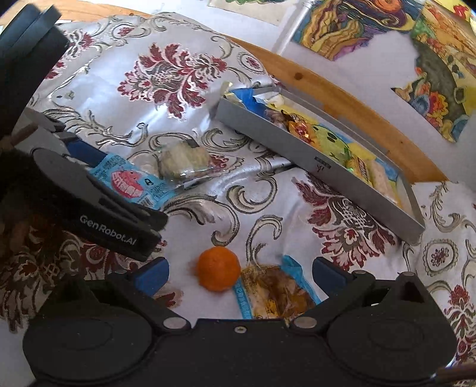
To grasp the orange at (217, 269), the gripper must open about 3.5 centimeters.
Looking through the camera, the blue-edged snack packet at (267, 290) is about 18.1 centimeters away.
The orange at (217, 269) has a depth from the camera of 16.8 centimeters.
